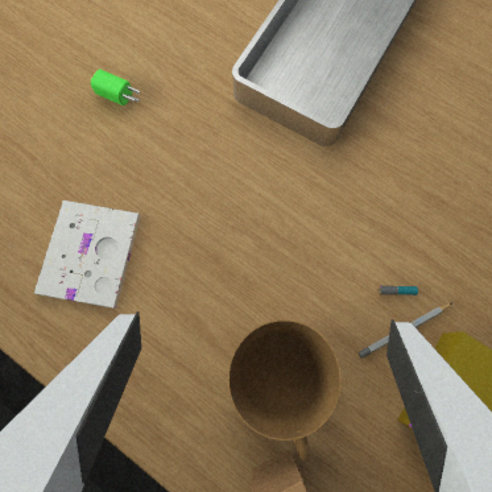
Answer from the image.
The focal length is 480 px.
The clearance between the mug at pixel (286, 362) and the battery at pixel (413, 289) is 10.2 cm.
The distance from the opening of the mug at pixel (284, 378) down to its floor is 11.5 cm.
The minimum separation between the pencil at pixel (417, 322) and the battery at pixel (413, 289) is 2.3 cm.
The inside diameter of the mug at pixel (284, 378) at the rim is 9.7 cm.
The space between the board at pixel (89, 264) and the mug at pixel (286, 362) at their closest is 15.2 cm.
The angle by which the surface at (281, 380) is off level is 0 degrees.
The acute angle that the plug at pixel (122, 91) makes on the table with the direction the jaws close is 23 degrees.
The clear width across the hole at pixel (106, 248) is 2.7 cm.
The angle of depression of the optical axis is 78 degrees.
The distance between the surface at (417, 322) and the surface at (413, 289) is 3.7 cm.
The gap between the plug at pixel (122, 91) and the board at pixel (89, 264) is 13.8 cm.
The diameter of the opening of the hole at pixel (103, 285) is 2.0 cm.
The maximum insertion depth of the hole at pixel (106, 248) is 0.7 cm.
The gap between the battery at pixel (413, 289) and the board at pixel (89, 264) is 29.3 cm.
